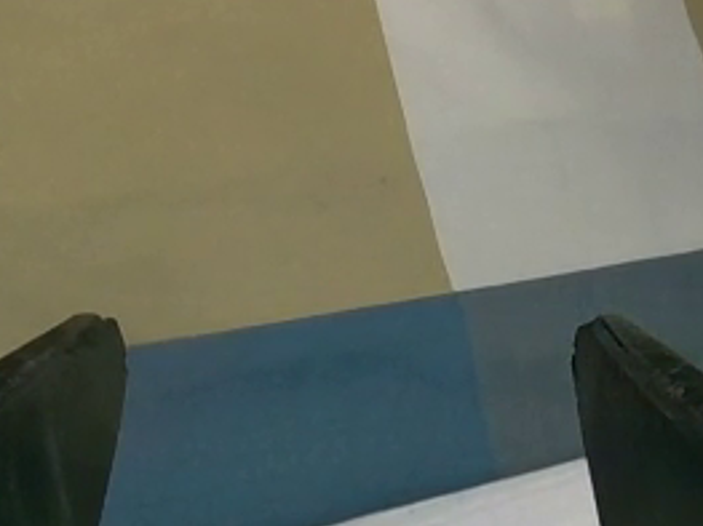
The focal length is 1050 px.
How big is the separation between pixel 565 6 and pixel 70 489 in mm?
317

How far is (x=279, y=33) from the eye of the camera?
1.167ft

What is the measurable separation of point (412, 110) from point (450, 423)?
0.354 feet

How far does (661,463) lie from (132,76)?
0.886ft

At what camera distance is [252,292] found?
0.33 m

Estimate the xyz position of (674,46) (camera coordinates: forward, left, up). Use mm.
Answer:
(405, -128, 86)

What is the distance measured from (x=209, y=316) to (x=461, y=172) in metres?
0.10

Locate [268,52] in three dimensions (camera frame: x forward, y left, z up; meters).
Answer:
(0.353, 0.028, 0.072)

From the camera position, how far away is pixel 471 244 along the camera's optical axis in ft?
1.18

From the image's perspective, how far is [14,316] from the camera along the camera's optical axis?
313mm

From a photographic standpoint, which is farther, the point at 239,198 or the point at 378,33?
the point at 378,33

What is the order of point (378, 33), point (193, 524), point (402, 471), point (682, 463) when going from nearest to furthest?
point (682, 463) → point (193, 524) → point (402, 471) → point (378, 33)

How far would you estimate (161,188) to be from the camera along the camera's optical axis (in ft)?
1.09

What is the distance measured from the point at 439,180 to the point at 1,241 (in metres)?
0.14

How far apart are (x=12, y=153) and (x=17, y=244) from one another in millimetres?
28

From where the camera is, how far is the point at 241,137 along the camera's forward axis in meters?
0.34

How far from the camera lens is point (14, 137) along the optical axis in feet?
1.06

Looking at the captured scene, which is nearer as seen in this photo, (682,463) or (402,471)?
(682,463)

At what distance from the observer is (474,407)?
1.143 ft

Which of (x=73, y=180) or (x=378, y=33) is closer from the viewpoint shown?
(x=73, y=180)

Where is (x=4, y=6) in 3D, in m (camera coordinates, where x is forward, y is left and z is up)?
(0.331, 0.110, 0.081)

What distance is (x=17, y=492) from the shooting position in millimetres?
108

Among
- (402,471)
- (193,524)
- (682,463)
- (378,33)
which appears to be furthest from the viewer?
(378,33)
